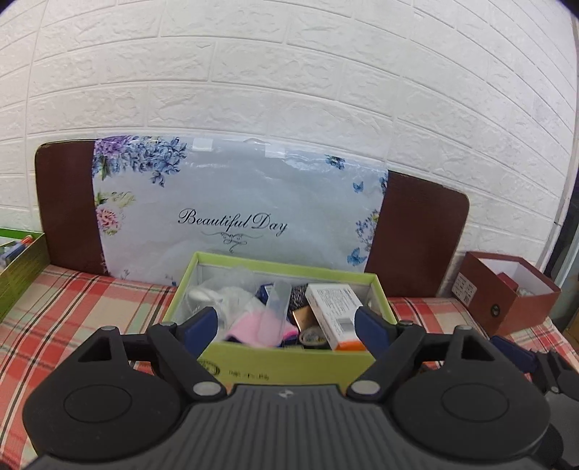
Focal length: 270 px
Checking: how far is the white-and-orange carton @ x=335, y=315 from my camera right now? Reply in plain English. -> Depth: 32.1 cm.
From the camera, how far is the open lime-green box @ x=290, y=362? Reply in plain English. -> Around 26.3 cm.
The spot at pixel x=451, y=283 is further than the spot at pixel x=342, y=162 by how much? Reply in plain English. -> About 15.4 cm.
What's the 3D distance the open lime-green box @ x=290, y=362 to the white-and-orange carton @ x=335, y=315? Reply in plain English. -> About 8.8 cm.
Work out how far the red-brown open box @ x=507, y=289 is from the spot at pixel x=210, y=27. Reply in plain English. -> 67.6 cm or so.
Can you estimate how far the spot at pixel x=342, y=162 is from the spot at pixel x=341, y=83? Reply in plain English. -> Estimated: 12.8 cm.
